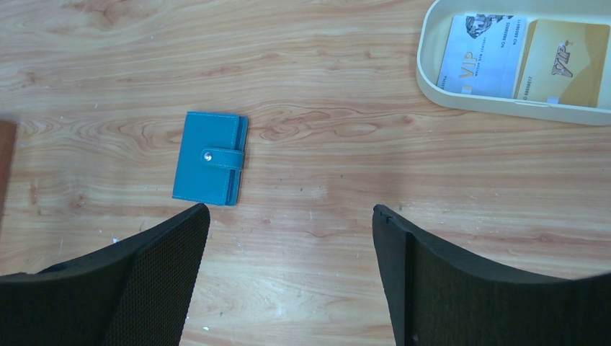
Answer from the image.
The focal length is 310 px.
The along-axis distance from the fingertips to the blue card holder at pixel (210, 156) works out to sixteen centimetres.
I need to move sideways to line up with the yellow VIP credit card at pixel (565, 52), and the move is twenty-four centimetres to the right.
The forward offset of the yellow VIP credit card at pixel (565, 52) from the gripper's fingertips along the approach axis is eighteen centimetres.
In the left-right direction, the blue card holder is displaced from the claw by ten centimetres to the left.
